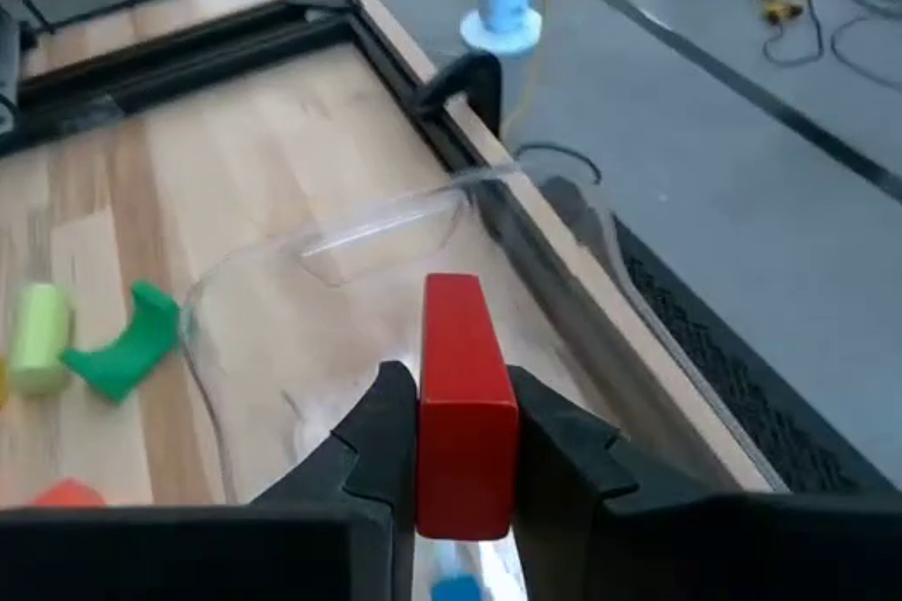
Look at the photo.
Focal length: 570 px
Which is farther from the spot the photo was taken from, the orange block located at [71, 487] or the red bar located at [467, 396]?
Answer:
The orange block
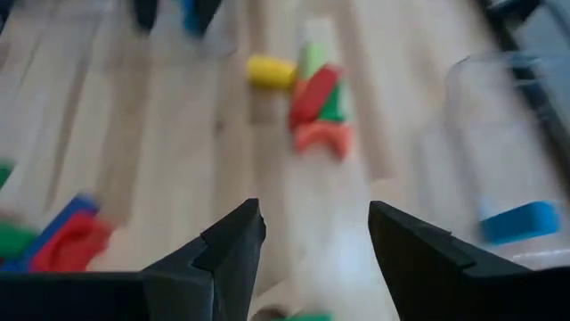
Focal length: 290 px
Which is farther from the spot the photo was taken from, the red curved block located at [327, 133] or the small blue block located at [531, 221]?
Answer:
The red curved block
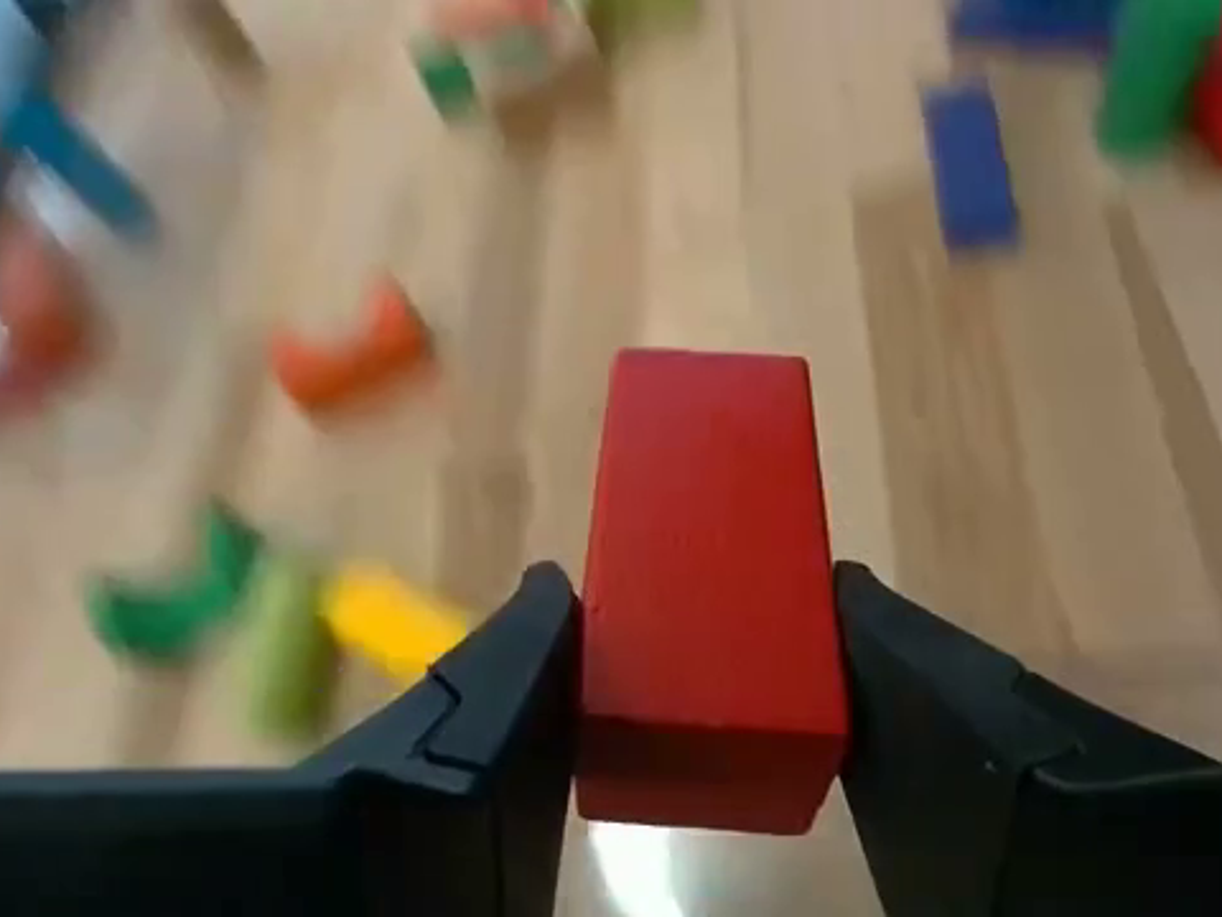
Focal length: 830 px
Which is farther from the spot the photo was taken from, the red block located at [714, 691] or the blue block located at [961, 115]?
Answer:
The blue block
